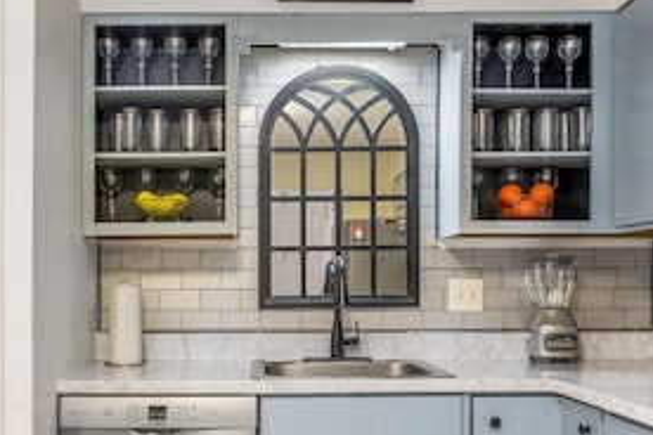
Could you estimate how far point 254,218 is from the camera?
3.09m

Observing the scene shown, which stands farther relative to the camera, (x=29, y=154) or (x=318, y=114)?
(x=318, y=114)

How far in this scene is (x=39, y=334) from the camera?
7.22ft

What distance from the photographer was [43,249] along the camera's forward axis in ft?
7.48

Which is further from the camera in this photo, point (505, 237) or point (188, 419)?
point (505, 237)

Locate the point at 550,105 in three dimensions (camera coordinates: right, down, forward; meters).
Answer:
(0.81, -0.40, 3.08)

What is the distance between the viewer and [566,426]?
2480 millimetres

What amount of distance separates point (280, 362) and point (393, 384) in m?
0.65

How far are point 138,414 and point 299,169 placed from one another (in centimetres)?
115

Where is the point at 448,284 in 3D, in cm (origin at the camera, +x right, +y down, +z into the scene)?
(46, 26, 313)

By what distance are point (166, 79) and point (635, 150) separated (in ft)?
5.30

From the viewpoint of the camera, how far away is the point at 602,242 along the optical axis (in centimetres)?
310

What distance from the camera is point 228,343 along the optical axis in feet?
9.95

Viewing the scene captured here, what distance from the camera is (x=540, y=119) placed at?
296 centimetres

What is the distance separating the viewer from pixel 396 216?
3138 millimetres

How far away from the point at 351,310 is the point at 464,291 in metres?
0.44

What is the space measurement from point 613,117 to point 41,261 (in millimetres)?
1940

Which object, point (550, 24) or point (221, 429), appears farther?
point (550, 24)

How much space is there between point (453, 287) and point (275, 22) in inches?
46.3

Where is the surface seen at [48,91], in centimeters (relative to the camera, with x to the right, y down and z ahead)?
(-81, -37, 236)

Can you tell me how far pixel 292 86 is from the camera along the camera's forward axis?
3.11m
